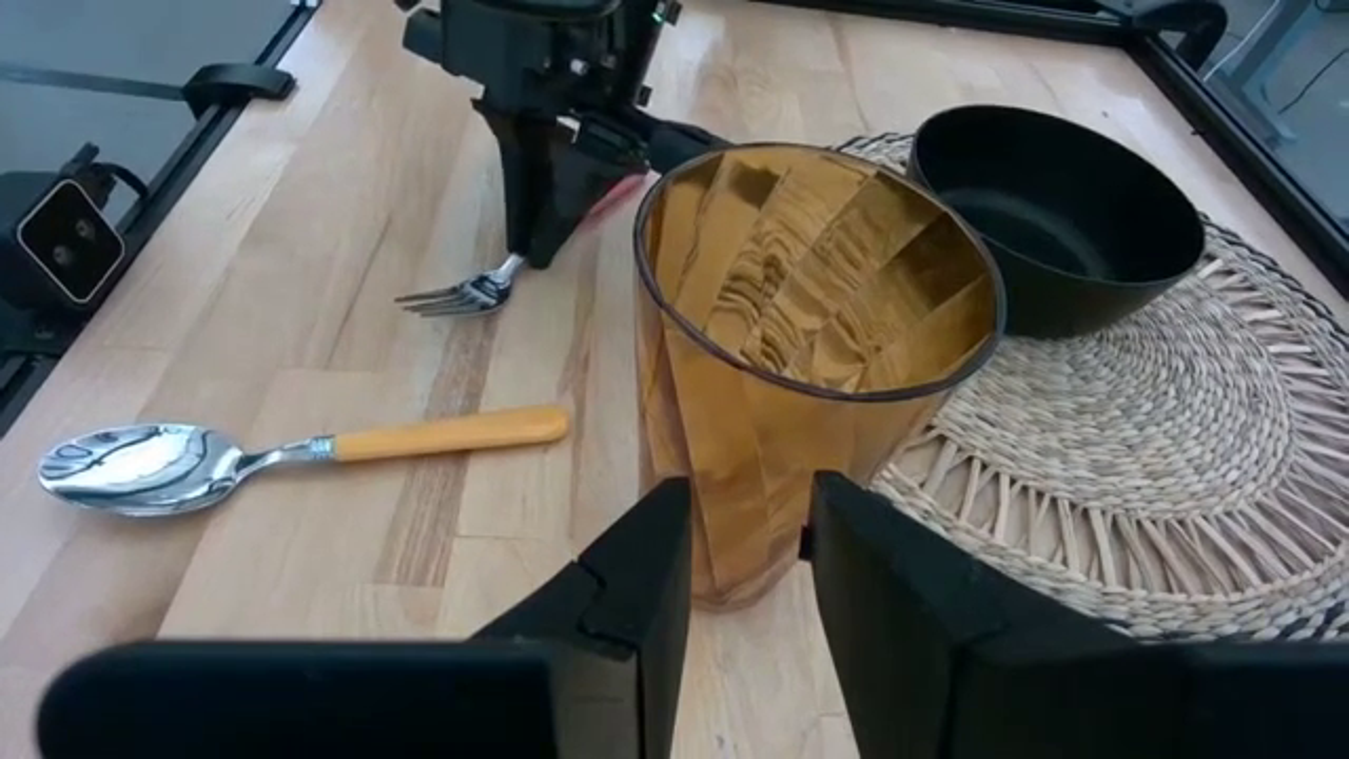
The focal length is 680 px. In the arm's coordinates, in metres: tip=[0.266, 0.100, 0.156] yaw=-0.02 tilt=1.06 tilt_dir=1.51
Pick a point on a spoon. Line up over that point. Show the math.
Spoon: at (148, 471)
Going straight down, the gripper lands at: (675, 739)
Gap right in the image ≈ -0.198 m
Gap up in the image ≈ 0.078 m
Image right, in the arm's axes = (cos(yaw), sin(yaw)) = (cos(-0.02), sin(-0.02)) = (1.000, -0.020)
Image up, in the arm's axes = (-sin(yaw), cos(yaw)) = (0.020, 1.000)
Move = gap right * image right + gap up * image up = -0.198 * (1.000, -0.020) + 0.078 * (0.020, 1.000) = (-0.196, 0.082) m
Target = tip + move = (0.266, 0.100) + (-0.196, 0.082) = (0.070, 0.182) m
Distance to move = sqrt((-0.196)^2 + 0.082^2) = 0.212 m
Lined up already (within 0.02 m)? 0.212 >= 0.02, so no
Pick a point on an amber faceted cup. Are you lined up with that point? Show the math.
Amber faceted cup: at (823, 287)
Going straight down, the gripper lands at: (675, 739)
Gap right in the image ≈ 0.039 m
Gap up in the image ≈ 0.106 m
Image right, in the arm's axes = (cos(yaw), sin(yaw)) = (cos(-0.02), sin(-0.02)) = (1.000, -0.020)
Image up, in the arm's axes = (-sin(yaw), cos(yaw)) = (0.020, 1.000)
Move = gap right * image right + gap up * image up = 0.039 * (1.000, -0.020) + 0.106 * (0.020, 1.000) = (0.041, 0.105) m
Target = tip + move = (0.266, 0.100) + (0.041, 0.105) = (0.307, 0.205) m
Distance to move = sqrt(0.041^2 + 0.105^2) = 0.113 m
Lined up (within 0.02 m)? 0.113 >= 0.02, so no
